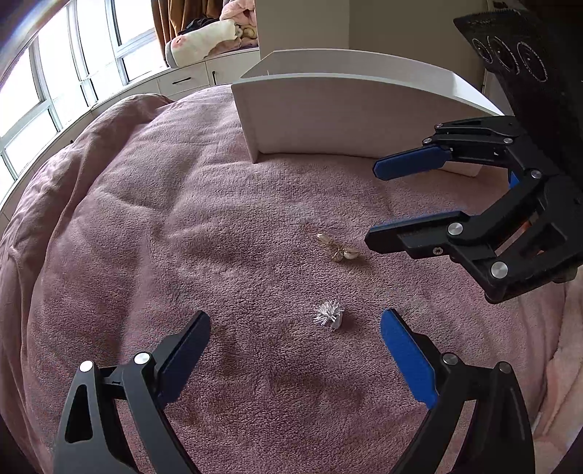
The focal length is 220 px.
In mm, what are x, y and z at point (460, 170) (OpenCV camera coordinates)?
(203, -99, 203)

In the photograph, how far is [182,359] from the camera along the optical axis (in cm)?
7.9

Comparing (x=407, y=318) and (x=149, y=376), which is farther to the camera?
(x=407, y=318)

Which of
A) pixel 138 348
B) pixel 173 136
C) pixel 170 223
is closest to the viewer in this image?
pixel 138 348

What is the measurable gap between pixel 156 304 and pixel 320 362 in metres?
0.120

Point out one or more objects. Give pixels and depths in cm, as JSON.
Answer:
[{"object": "fuzzy pink blanket", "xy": [182, 226], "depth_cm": 18.1}, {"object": "little silver spiky earring", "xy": [328, 314], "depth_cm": 13.7}]

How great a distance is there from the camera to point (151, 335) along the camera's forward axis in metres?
0.124

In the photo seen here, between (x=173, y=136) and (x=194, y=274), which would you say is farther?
(x=173, y=136)

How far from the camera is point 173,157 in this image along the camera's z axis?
231 millimetres

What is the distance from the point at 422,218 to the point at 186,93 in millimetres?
1573

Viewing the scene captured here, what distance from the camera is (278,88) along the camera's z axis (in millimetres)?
161

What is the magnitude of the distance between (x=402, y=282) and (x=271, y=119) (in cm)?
19.3

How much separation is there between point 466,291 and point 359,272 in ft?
0.302

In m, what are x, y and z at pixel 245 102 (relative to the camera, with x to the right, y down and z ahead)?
(-0.046, -0.142, 0.176)

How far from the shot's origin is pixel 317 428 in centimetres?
9.8

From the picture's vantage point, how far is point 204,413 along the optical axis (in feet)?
0.329

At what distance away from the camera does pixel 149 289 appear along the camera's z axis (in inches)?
5.67

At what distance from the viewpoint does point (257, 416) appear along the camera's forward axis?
10.2 cm
